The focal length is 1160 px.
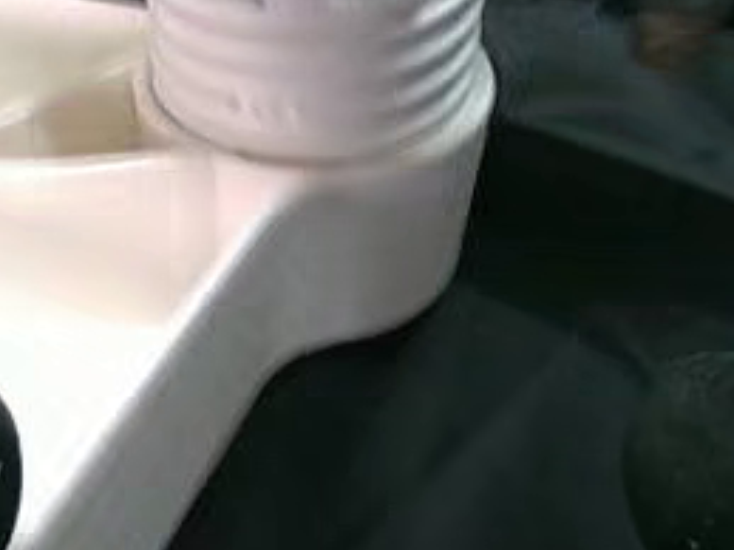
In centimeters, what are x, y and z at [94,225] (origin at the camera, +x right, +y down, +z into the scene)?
(-3.7, -0.7, 15.3)

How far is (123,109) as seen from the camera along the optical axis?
0.524 feet

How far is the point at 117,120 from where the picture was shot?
0.160 metres

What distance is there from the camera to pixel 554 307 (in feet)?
0.607

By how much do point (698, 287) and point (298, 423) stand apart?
0.230ft

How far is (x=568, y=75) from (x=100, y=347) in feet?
0.360

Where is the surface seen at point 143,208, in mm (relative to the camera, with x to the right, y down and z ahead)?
(-30, -9, 151)

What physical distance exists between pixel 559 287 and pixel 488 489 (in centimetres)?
4.2

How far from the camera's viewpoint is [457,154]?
0.515 ft

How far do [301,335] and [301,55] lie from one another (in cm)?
4.5

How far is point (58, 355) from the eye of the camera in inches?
6.54

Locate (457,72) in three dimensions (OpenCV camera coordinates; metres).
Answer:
(0.011, -0.026, 0.152)

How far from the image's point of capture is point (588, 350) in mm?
180

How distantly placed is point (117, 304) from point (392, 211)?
43 millimetres

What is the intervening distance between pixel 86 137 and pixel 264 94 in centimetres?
3.3

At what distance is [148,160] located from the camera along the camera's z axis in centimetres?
14.6

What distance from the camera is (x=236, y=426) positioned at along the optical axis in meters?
0.164

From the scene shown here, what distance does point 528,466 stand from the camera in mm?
163
